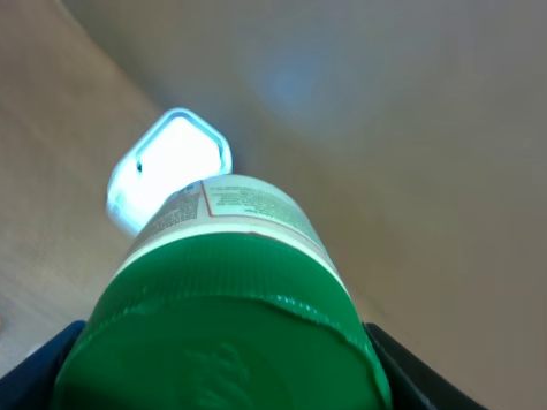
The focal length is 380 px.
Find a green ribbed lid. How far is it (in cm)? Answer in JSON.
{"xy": [222, 333], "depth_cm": 6.5}
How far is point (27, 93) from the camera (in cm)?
47.3
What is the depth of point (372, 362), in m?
0.07
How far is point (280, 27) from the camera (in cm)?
36.5
